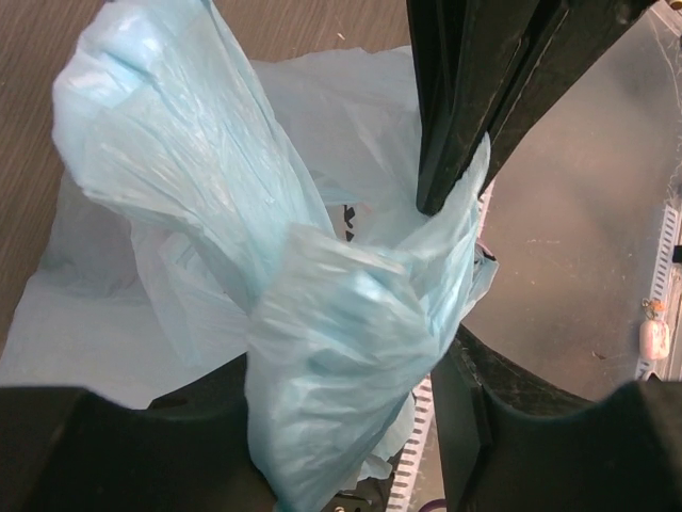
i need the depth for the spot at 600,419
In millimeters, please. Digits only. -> 37
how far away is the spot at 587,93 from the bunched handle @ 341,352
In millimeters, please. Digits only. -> 678
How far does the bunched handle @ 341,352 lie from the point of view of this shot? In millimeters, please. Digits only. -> 78
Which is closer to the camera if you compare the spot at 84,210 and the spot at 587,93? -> spot at 84,210
